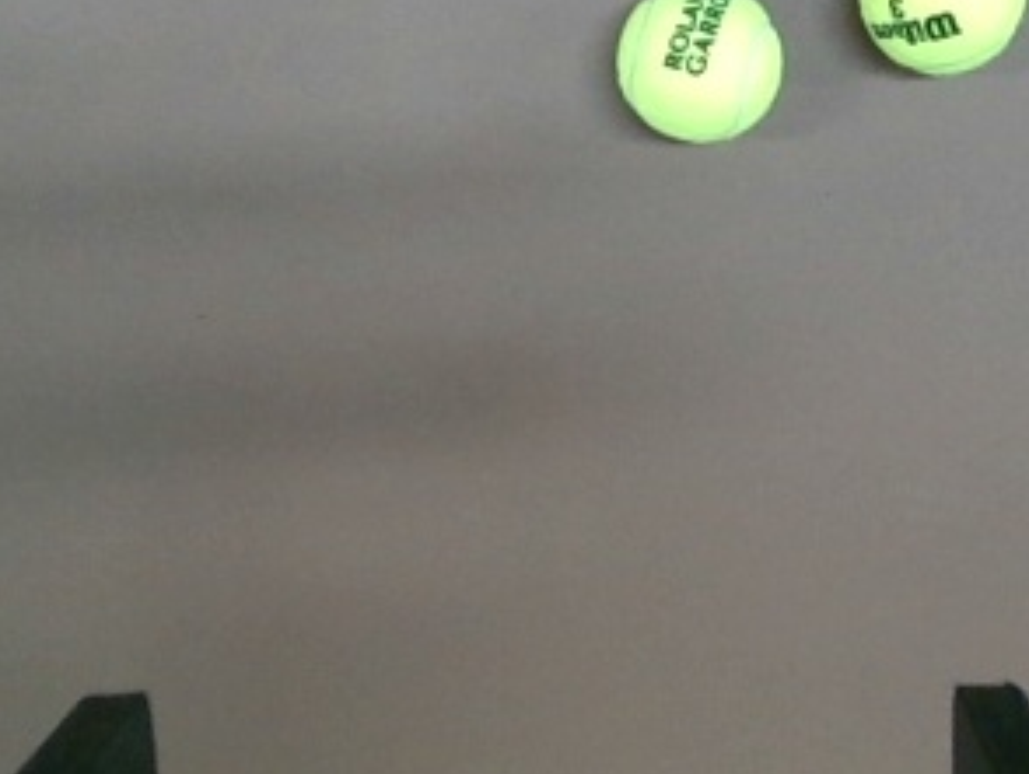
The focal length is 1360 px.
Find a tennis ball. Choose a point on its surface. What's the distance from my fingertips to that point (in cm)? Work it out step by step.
Where the fingertips would meet: at (555, 712), depth ~ 16.4 cm
Tennis ball: at (701, 57), depth ~ 54.1 cm
Ahead = object depth - fingertip depth = 54.1 - 16.4 = 37.7 cm
Right of the fingertips ~ 3.3 cm
Down from the fingertips ~ -12.4 cm
Total distance = sqrt(ahead**2 + right**2 + down**2) = sqrt(37.7**2 + 3.3**2 + (-12.4)**2) = 39.8 cm
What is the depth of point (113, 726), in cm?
14.1
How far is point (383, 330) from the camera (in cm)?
62.7
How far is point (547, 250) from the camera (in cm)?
61.9
